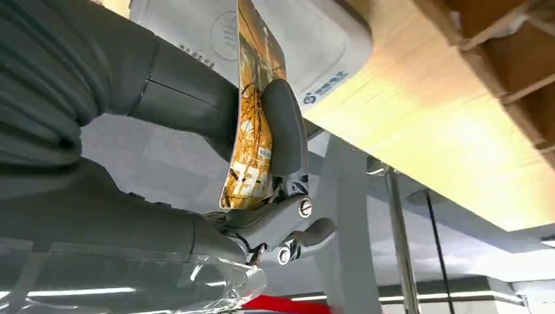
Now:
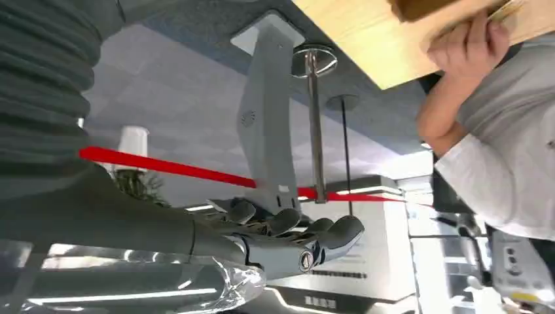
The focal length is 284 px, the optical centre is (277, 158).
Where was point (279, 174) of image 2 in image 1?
[362, 298]
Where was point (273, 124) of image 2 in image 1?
[350, 235]
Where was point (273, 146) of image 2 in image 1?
[352, 262]
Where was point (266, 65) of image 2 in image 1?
[339, 169]
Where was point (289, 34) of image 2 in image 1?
hidden
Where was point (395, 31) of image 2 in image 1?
[533, 176]
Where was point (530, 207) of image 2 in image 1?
out of view
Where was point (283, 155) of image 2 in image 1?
[365, 273]
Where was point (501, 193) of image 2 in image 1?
out of view
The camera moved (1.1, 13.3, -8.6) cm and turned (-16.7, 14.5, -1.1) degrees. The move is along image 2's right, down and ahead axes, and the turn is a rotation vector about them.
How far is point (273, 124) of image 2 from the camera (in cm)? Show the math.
In image 1: (350, 235)
Lens distortion: small
Without the rotation = (350, 235) rotated by (16.7, -14.5, 1.1) degrees = (274, 150)
Shift in y = 150 - 124 = 26 px
Pixels from centre = 150 - 158 = -8 px
Depth = (focal length × move down - pixels from centre × move ahead) / shift = (284 × 13.3 - (-8) × (-8.6)) / 26 = (3777.2 - 68.8) / 26 = 3708.4 / 26 = 142.6 cm
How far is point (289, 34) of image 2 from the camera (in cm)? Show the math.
In image 1: hidden, so can't triangulate
Estimated depth ≈ 163.7 cm
